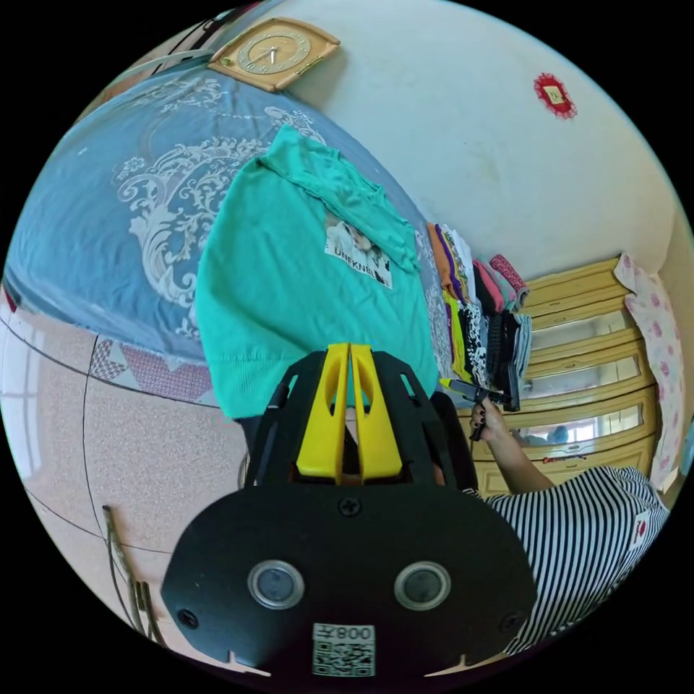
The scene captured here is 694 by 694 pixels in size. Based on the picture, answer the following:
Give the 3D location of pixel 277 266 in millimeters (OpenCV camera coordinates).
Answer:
(-111, -131, 287)

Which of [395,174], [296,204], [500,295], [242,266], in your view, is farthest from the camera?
[500,295]

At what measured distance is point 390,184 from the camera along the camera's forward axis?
0.749m

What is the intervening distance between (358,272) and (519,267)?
1734 millimetres

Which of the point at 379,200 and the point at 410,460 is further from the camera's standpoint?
the point at 379,200

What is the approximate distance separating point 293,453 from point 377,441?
31mm

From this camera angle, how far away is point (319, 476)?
0.061 metres

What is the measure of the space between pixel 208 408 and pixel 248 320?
59.2cm

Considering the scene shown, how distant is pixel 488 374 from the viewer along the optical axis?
3.502ft

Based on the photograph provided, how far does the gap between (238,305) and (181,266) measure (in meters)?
0.093

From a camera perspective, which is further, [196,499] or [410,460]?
[196,499]

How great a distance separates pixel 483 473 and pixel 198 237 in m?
2.075

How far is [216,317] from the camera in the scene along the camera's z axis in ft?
0.679

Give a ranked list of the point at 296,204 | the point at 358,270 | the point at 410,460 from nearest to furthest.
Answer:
the point at 410,460
the point at 296,204
the point at 358,270

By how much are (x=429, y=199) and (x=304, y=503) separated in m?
1.349

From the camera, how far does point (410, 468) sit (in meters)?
0.060

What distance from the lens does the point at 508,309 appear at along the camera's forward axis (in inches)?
43.06

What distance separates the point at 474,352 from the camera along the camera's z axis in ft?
2.525

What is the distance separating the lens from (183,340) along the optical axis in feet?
0.757

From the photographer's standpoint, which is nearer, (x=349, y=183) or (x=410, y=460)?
(x=410, y=460)

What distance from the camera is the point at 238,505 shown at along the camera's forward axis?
0.044 m

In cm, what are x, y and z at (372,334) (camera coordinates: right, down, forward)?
(5.0, -3.6, 42.5)

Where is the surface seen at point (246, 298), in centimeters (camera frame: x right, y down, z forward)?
(-13.5, -6.9, 24.1)
